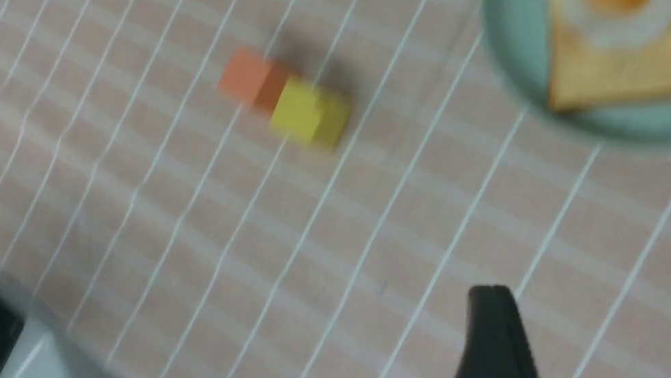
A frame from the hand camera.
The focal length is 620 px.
Depth reading at the spot at (176, 248) (centimetres)? Digits only. Answer: 48.2
Please tell me the depth of the spot at (136, 166) as seen from the camera. (Unit: centimetres) Digits only. Answer: 51.2
How far off is the spot at (578, 294) from whoever took this picture (centimetres)? Digits only. Answer: 34.5
does the spot at (131, 313) sit further than 100 cm away from the lens
True or false? Answer: False.
What's the range from the camera to the spot at (199, 202) (centimetres)? Digits only. Answer: 47.8
How far back from the lens is the spot at (140, 48) (centimetres)? Digits only. Answer: 52.8
Less than 20 cm from the camera: is that where the spot at (551, 291) is? True or false? Answer: False.
need distance the spot at (551, 291) to the spot at (131, 313)
(Unit: centimetres) Digits only. Answer: 31.8
